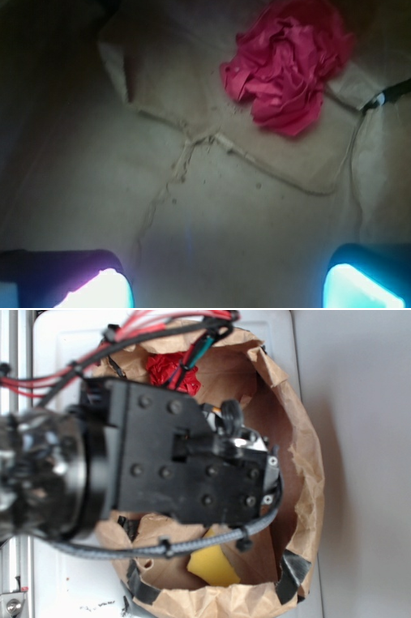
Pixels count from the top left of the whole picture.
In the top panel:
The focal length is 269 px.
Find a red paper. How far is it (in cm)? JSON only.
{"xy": [289, 61], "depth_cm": 12.2}
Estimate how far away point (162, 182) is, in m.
0.14
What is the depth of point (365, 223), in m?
0.15
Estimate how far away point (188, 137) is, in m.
0.15
